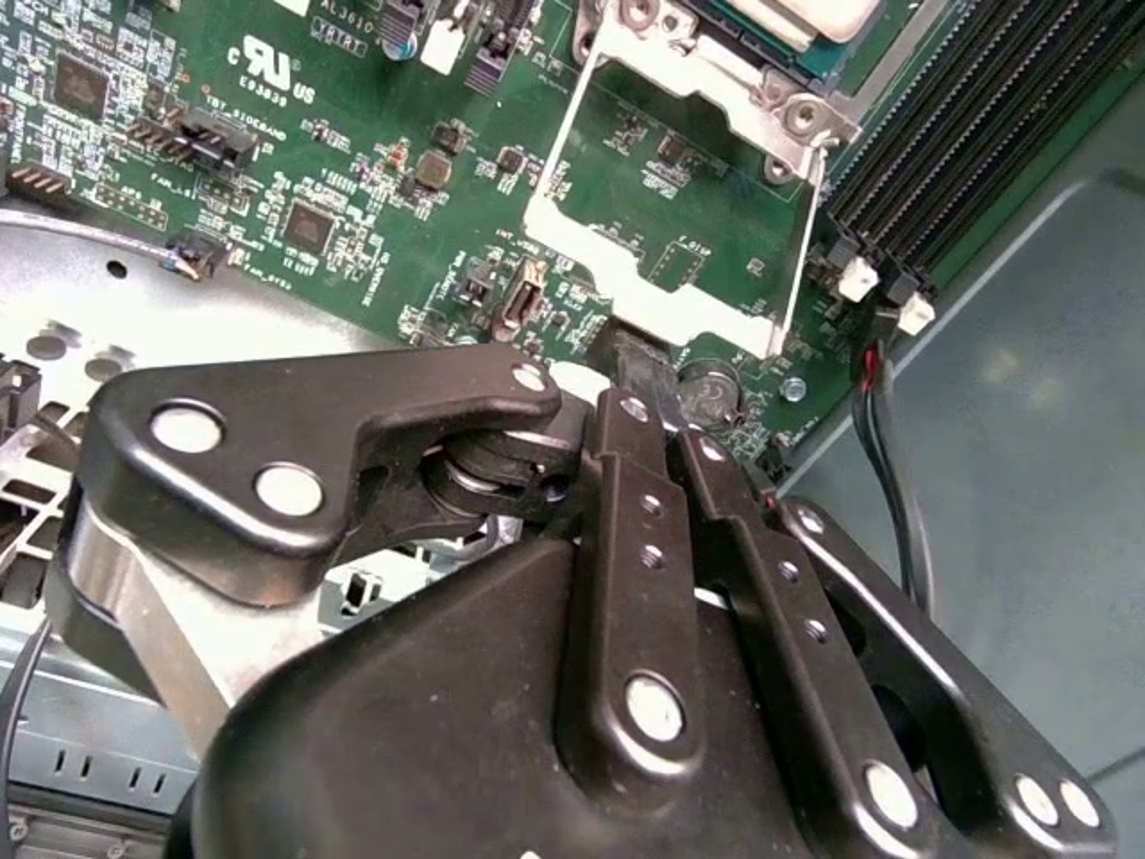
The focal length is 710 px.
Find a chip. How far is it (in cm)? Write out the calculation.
Pixel: (81, 85)
Opposite edges: (71, 110), (88, 65)
Apparent span = sqrt((88 - 71)^2 + (110 - 65)^2) = 48 px
True span: about 1.2 cm
Depth = focal length * true span / apparent span = 710 * 1.2 / 48 = 17.8 cm
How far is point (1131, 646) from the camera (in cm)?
12.5
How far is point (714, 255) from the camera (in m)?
0.195
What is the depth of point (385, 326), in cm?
20.7
